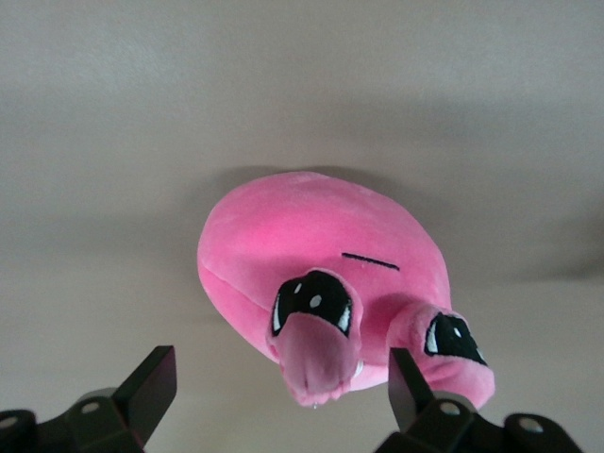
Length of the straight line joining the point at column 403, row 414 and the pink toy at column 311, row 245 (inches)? 4.0 inches
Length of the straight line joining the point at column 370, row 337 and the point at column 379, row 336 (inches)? 0.2 inches
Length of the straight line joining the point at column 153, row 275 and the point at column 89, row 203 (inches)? 3.4 inches
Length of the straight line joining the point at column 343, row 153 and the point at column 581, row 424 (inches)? 18.2 inches
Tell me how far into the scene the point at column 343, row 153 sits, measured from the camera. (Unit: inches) 12.5 inches
